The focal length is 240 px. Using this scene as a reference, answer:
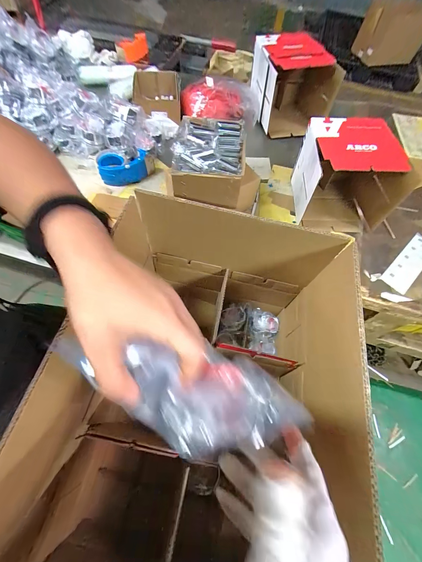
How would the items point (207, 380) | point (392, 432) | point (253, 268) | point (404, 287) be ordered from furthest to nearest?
point (392, 432)
point (404, 287)
point (253, 268)
point (207, 380)

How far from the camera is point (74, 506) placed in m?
0.411

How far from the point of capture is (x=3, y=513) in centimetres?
25.9

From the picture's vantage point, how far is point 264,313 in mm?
655

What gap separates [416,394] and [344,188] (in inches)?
47.53

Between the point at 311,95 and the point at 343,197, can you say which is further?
the point at 311,95

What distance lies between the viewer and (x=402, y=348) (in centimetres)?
72.8

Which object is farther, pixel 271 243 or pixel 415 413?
pixel 415 413

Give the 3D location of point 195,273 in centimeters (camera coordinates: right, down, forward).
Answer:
(-3.8, -1.8, 56.7)

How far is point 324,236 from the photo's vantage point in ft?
1.253

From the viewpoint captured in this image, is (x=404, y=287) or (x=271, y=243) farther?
(x=404, y=287)

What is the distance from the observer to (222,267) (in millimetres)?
534

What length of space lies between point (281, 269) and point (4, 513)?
1.708 feet

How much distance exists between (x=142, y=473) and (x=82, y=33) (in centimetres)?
161.2

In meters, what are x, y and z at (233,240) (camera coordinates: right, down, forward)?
(0.043, -0.079, 0.459)

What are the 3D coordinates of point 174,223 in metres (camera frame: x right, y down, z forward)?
(-0.070, -0.110, 0.450)

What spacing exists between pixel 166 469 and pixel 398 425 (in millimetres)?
1150

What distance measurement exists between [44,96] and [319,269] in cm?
89.4

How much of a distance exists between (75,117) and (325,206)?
2.480ft

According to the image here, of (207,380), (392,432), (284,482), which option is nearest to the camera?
(284,482)

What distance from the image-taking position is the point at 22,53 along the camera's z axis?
0.837 metres

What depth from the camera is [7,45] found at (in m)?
0.832

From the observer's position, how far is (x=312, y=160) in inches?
22.58
